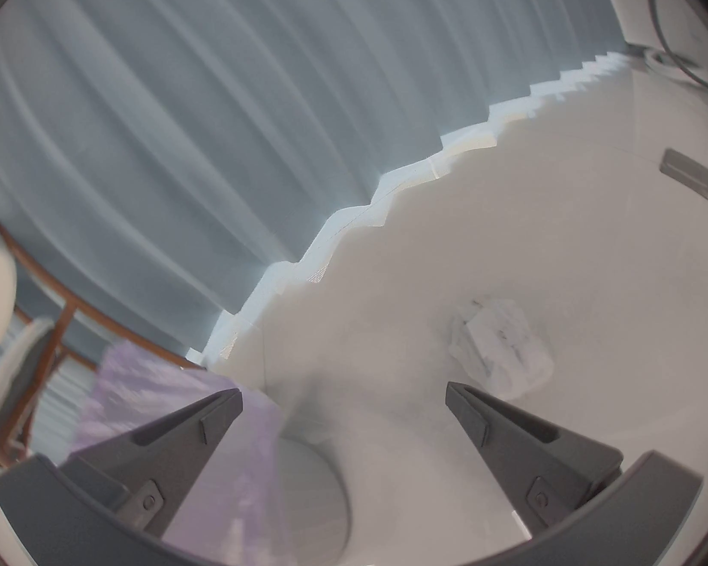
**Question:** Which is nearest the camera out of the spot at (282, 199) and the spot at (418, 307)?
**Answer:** the spot at (418, 307)

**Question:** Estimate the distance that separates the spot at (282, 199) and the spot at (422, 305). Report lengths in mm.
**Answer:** 352 millimeters

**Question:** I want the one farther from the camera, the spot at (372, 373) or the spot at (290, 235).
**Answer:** the spot at (290, 235)

